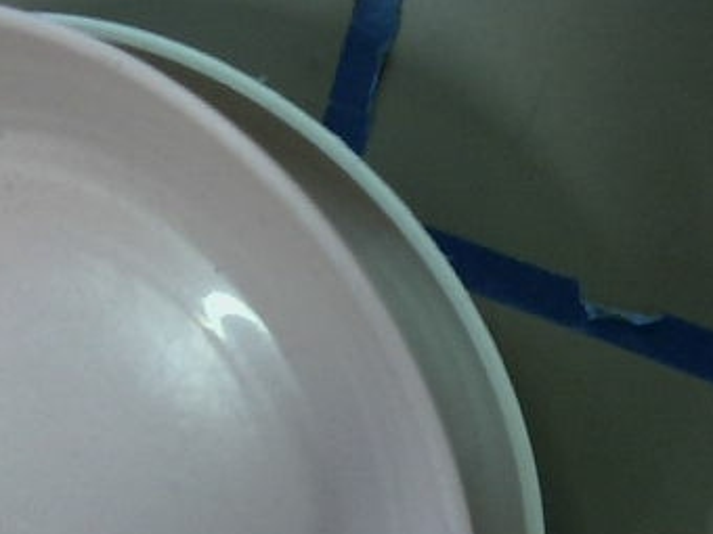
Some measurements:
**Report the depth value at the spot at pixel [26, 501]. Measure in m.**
roughly 0.187 meters

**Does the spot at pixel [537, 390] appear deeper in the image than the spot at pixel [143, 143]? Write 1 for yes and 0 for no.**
1

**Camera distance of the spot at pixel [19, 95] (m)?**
roughly 0.172 meters

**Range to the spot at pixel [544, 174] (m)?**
roughly 0.186 meters

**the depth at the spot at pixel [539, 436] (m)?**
roughly 0.200 meters

